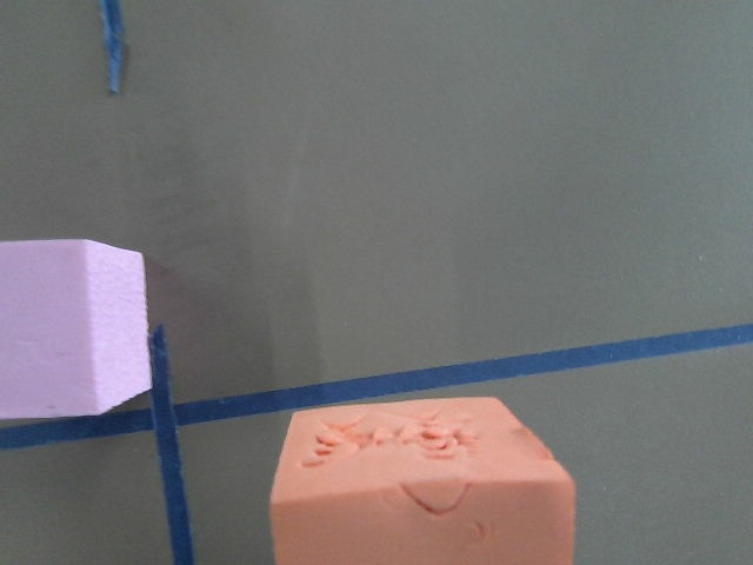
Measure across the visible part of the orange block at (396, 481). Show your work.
Physical size ≈ 6.3 cm
Endpoints: (274, 481), (572, 481)
Size in the image = 572 - 274 = 298 px
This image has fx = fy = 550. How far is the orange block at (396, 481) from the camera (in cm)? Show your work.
Depth = focal length · physical size / size in the image = 550 · 6.3 / 298 = 11.6 cm
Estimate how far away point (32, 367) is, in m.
0.185
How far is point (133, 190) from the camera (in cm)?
24.7
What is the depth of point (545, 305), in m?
0.268
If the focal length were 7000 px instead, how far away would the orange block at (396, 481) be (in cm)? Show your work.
Depth = focal length · physical size / size in the image = 7000 · 6.3 / 298 = 148.0 cm
